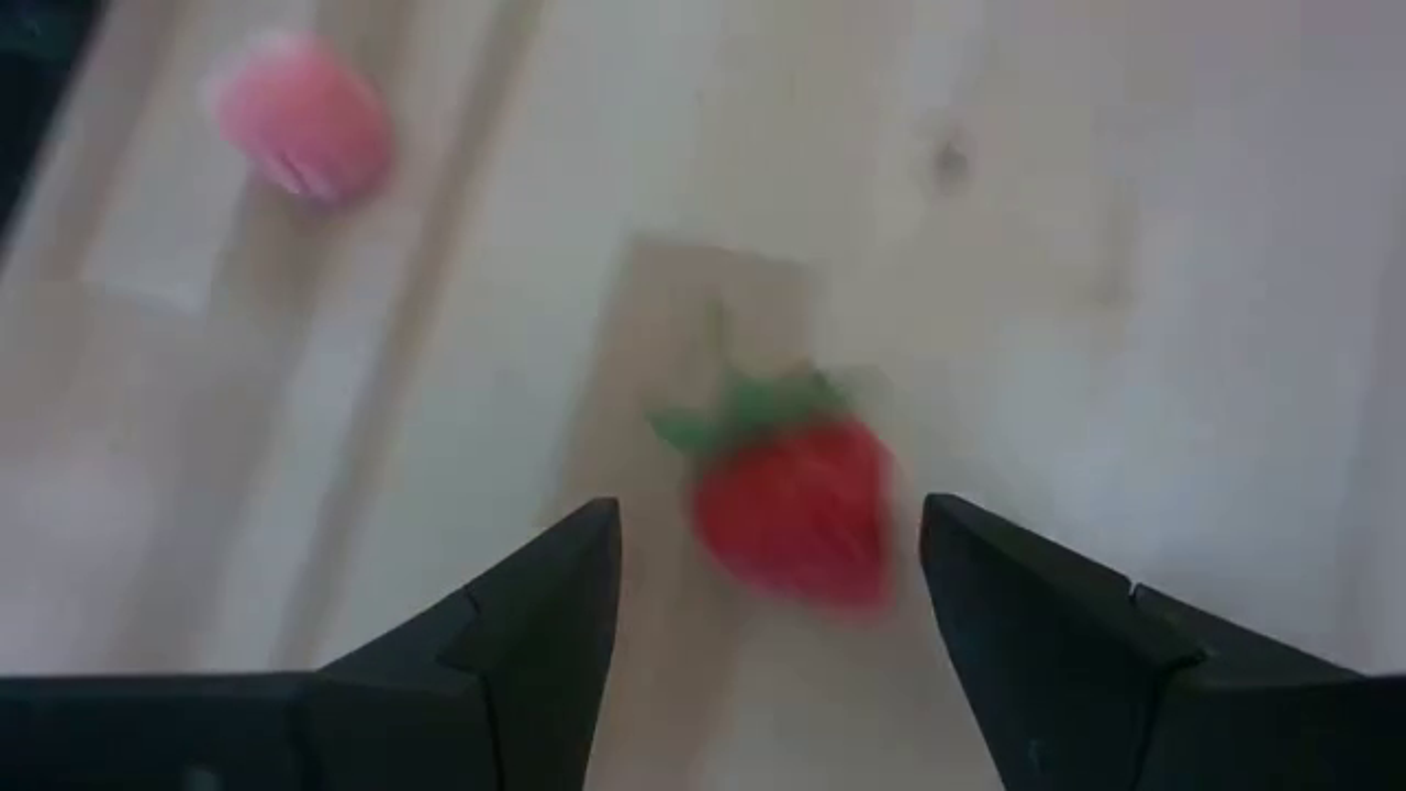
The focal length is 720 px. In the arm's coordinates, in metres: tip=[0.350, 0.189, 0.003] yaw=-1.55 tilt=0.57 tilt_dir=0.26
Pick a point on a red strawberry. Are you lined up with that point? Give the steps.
Red strawberry: pixel (796, 504)
Where the gripper would land: (776, 521)
Offset right in the picture: about 0.003 m
Offset up in the picture: about 0.002 m
Picture right, in the arm's axes = (cos(yaw), sin(yaw)) = (cos(-1.55), sin(-1.55)) = (0.021, -1.000)
Picture up, in the arm's axes = (-sin(yaw), cos(yaw)) = (1.000, 0.021)
Move = offset right * picture right + offset up * picture up = 0.003 * (0.021, -1.000) + 0.002 * (1.000, 0.021) = (0.002, -0.003) m
Target = tip + move = (0.350, 0.189) + (0.002, -0.003) = (0.352, 0.186) m
Distance to move = sqrt(0.002^2 + (-0.003)^2) = 0.004 m
Lined up (within 0.02 m)? 0.004 < 0.02, so yes
